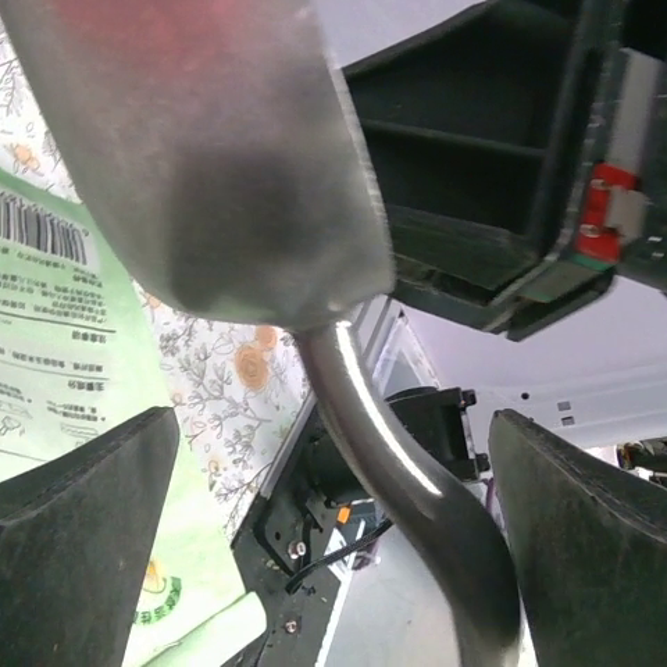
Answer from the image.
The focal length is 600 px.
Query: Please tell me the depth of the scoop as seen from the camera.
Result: It's roughly 75 mm from the lens.
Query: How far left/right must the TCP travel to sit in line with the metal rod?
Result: For the metal rod: 19 mm to the right.
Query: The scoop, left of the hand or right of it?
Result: Going by the photo, left.
